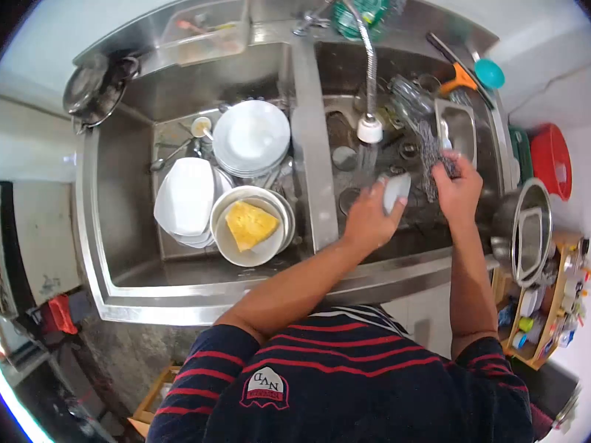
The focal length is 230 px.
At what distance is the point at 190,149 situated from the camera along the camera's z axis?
0.670 m

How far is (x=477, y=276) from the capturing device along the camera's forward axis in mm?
279

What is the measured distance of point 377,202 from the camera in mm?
388

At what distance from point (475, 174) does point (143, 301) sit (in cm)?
65.5

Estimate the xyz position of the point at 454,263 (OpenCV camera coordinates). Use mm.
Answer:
(278, 73, 322)

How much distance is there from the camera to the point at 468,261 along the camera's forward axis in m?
0.288

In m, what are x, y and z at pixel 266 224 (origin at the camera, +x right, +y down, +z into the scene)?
(-0.063, 0.006, 0.490)

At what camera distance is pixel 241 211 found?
0.490 meters

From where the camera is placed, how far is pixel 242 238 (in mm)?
495

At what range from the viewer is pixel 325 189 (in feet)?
1.345

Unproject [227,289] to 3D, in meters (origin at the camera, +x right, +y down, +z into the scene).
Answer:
(-0.138, 0.134, 0.426)

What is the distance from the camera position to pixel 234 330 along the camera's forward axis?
0.310 metres

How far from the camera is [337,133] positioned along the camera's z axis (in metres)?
0.645

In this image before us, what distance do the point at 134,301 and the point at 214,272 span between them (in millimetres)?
320
